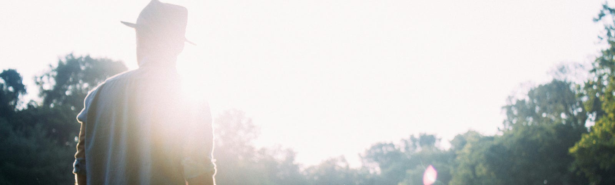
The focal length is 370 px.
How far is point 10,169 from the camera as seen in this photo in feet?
72.1

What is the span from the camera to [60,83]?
116ft

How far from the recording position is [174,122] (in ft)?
5.33

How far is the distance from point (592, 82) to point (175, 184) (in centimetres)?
3065

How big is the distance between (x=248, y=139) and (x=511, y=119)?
37.9 meters

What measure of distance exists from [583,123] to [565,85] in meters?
5.57

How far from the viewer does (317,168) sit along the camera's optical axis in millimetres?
76750

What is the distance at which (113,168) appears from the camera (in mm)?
1619

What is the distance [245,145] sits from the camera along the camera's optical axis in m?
49.0

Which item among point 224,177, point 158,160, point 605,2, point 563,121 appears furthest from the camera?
point 563,121

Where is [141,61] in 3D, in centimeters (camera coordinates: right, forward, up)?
(-80, 178, 15)

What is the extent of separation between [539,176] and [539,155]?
221 cm

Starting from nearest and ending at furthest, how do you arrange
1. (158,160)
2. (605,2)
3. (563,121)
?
(158,160)
(605,2)
(563,121)

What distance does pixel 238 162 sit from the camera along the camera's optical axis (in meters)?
40.1

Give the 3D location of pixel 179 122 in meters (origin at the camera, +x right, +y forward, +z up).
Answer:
(-0.56, 1.62, -0.13)

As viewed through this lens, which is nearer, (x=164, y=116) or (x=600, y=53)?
(x=164, y=116)

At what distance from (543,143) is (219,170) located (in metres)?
33.4

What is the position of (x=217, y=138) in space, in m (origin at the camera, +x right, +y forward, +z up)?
(-10.68, 43.59, -5.40)

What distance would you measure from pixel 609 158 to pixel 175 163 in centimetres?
3263

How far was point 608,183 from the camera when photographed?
32125 mm

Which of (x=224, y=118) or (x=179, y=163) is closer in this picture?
(x=179, y=163)

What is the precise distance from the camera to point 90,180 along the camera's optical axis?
168cm
